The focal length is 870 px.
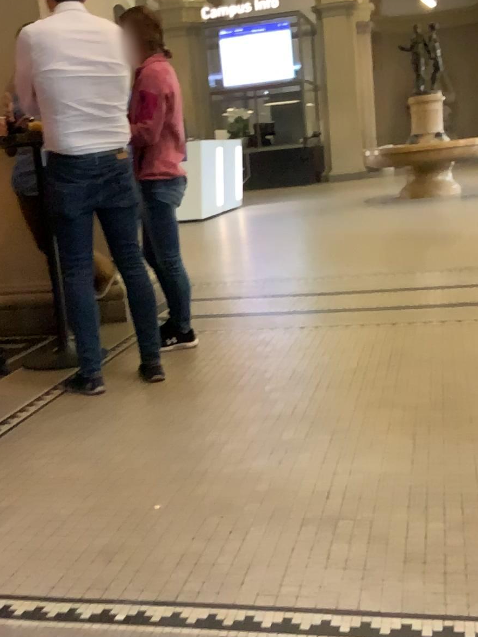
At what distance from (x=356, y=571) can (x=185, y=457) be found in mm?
973

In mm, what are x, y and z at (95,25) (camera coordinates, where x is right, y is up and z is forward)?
(-576, 1176, 3509)

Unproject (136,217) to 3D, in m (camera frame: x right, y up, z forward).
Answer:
(-0.45, 0.45, 3.87)

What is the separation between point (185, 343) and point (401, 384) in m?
1.40

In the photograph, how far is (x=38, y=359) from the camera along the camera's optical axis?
4.36 m

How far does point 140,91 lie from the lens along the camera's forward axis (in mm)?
4032

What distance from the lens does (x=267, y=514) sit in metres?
2.33

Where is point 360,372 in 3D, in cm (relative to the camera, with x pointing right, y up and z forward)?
(50, -22, 362)

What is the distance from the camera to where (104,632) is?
5.91 feet

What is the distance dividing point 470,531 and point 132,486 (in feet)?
3.31

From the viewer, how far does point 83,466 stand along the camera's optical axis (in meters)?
2.83

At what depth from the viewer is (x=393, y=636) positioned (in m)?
1.70

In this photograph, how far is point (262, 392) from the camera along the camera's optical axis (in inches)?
137

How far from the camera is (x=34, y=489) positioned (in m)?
2.65

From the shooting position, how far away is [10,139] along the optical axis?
4.08 m
